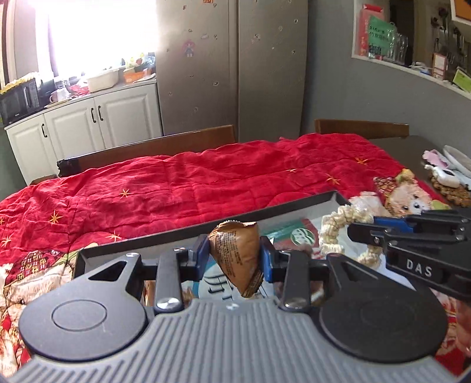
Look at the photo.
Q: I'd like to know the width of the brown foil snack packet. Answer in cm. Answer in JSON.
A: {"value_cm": 2.7}
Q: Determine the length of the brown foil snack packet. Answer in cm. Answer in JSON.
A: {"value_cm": 4.8}
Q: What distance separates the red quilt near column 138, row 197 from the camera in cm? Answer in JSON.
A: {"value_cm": 30.8}
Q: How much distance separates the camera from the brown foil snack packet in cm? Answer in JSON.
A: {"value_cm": 13.5}
